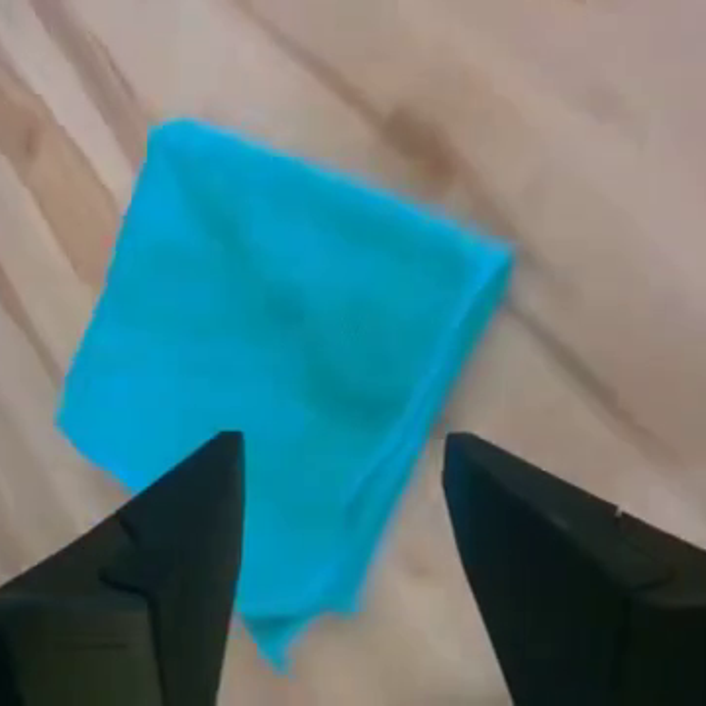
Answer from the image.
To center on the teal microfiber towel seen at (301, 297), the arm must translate left.
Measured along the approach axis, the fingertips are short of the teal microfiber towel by 114 mm.
